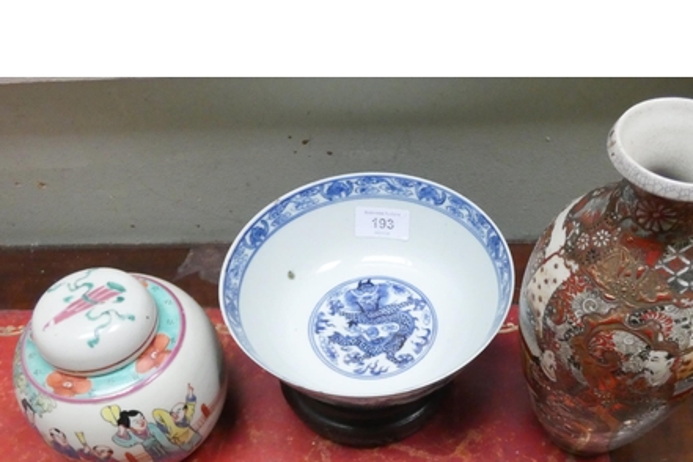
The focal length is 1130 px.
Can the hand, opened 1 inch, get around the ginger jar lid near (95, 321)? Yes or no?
No.
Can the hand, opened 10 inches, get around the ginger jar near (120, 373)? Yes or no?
Yes.
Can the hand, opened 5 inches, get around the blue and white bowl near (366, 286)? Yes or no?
No.
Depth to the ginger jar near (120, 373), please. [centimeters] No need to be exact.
It's roughly 74 centimeters from the lens.
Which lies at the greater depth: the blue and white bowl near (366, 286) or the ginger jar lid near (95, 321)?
The blue and white bowl is further.
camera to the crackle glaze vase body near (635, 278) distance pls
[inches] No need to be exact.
Close to 27 inches.
